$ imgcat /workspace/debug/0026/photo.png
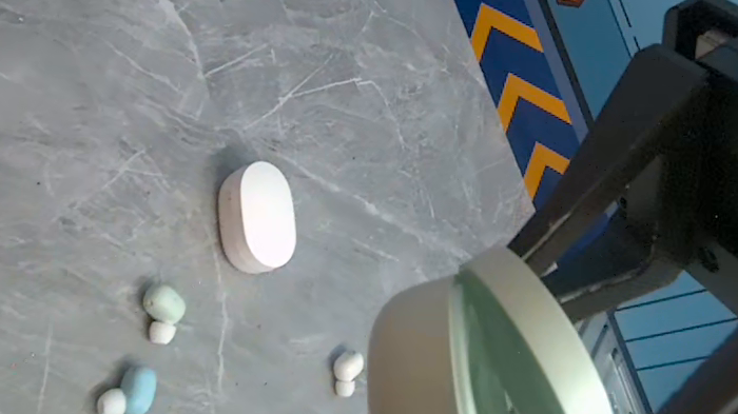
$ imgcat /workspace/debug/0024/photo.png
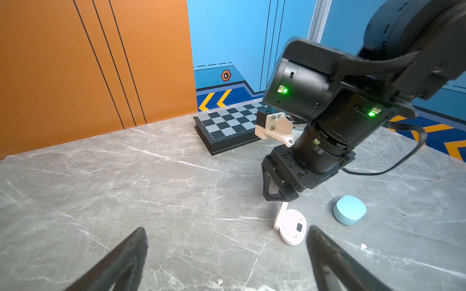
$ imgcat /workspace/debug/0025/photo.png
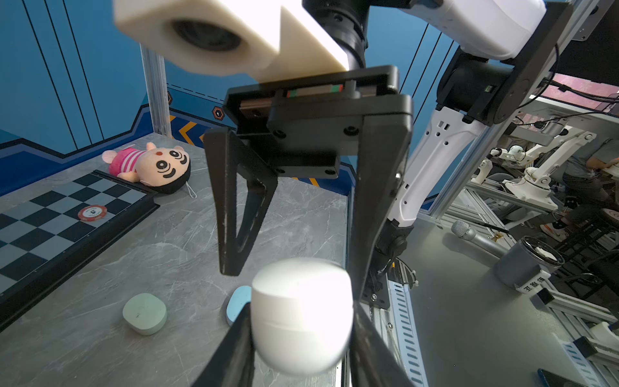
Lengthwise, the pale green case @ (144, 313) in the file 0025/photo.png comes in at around 6.4 centimetres.
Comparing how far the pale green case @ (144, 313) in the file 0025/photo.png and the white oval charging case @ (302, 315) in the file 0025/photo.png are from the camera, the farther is the pale green case.
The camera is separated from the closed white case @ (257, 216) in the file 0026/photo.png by 40.7 centimetres.
